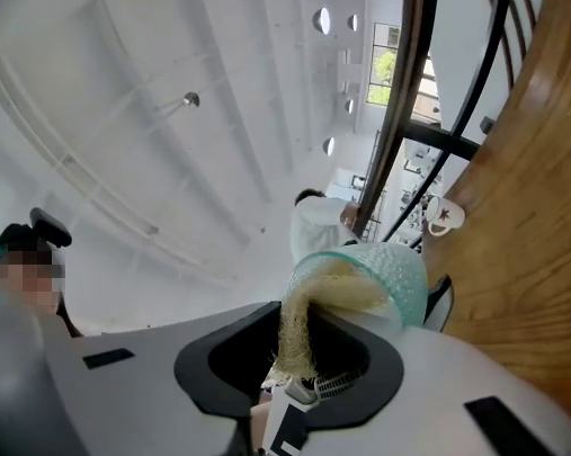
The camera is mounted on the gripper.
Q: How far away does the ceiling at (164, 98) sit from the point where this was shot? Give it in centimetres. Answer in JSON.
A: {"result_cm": 170.4}
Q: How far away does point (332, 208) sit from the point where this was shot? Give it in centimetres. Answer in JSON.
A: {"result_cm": 87.0}
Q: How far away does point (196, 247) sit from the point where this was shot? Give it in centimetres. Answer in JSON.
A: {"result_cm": 312.5}
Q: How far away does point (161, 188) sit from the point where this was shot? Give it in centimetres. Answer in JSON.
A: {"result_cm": 224.1}
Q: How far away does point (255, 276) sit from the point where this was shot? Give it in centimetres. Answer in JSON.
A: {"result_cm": 416.3}
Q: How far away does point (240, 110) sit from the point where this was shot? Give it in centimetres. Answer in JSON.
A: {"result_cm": 277.6}
